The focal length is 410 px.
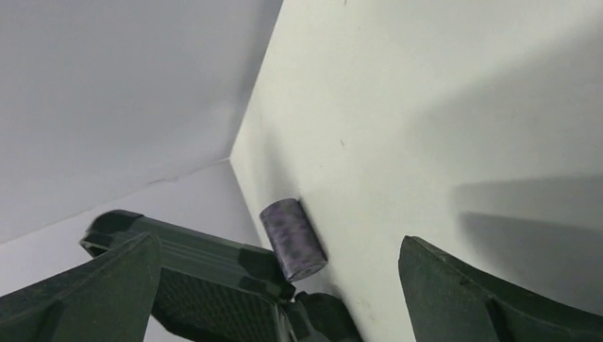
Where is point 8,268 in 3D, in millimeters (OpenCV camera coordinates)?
(-552, 184, 739)

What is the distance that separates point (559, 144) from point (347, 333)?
0.27 metres

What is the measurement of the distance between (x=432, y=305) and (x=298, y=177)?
24.9 cm

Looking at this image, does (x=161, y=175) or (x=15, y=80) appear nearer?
(x=15, y=80)

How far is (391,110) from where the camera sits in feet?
0.55

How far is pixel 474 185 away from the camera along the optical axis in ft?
0.44

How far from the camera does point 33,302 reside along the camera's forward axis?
0.08 m

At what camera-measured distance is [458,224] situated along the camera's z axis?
15.1 centimetres

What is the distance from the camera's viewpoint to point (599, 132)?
89 millimetres

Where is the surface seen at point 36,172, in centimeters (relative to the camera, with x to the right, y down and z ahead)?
(-30.6, 0.2, 45.9)

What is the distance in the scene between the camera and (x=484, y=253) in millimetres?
141

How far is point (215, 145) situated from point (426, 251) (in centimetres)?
62.1

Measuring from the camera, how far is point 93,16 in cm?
21.6

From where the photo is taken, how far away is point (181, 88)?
0.37 metres

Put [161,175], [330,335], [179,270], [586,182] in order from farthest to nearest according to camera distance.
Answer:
[161,175] > [179,270] > [330,335] > [586,182]

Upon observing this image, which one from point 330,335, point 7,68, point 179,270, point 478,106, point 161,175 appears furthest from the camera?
point 161,175

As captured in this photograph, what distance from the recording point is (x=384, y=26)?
154mm

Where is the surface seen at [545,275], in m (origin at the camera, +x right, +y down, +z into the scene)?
(0.070, 0.030, 0.117)

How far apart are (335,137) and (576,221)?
0.15 m

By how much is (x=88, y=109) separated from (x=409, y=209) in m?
0.28

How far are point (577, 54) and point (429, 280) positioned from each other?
6.6cm

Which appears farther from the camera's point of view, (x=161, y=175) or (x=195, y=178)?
(x=195, y=178)

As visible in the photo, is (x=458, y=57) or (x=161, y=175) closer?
(x=458, y=57)
